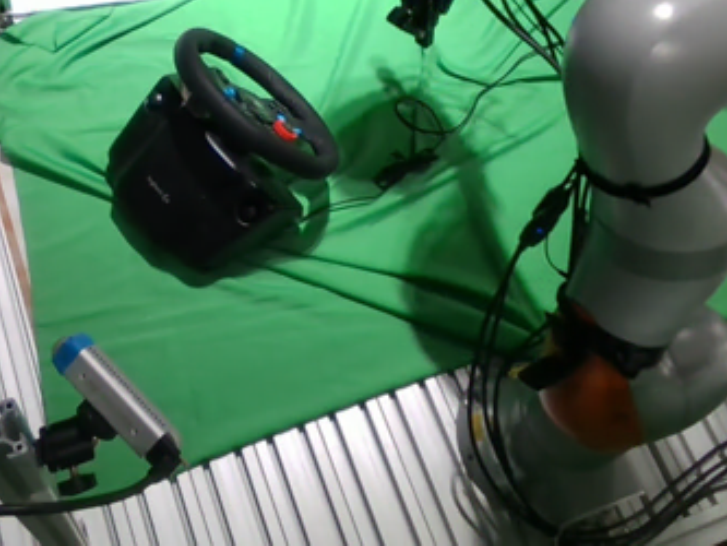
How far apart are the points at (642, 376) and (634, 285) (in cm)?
9.5
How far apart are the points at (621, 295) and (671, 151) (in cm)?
17.3
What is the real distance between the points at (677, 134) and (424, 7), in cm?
52.5
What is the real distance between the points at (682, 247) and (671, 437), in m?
0.219
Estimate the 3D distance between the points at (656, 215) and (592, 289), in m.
0.118
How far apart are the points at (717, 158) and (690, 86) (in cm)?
10.9
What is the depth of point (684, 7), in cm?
75.2
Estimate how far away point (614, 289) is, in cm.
91.0
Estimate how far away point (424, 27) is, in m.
1.296
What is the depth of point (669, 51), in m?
0.747
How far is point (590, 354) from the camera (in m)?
0.934
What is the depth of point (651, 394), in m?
0.932
